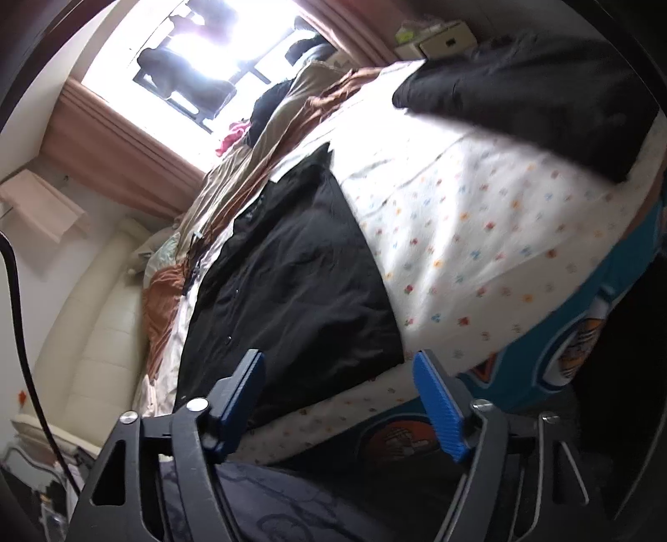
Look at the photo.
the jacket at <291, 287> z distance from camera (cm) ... 29.2
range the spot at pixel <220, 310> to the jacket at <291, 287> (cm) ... 22.0
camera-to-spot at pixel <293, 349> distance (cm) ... 22.1
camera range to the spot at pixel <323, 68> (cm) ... 92.0
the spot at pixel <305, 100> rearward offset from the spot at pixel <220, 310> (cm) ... 45.3
